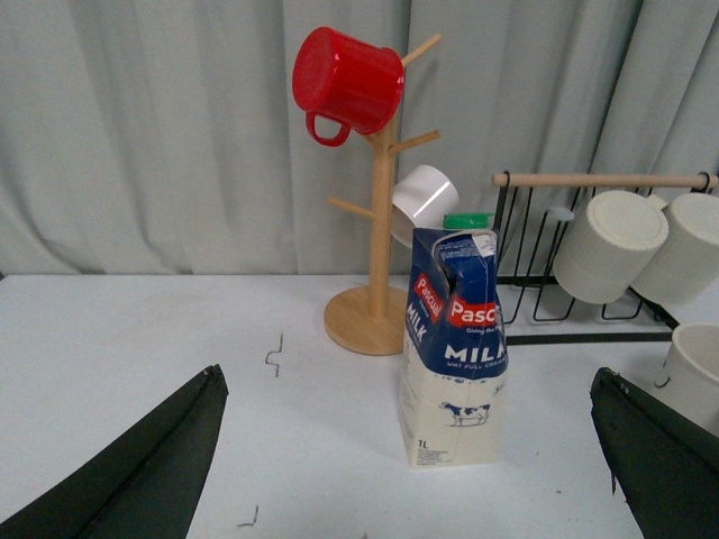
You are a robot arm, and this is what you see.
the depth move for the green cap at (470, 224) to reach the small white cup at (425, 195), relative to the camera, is farther
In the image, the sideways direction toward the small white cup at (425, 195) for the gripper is right.
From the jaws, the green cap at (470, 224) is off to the right as seen in the photo.
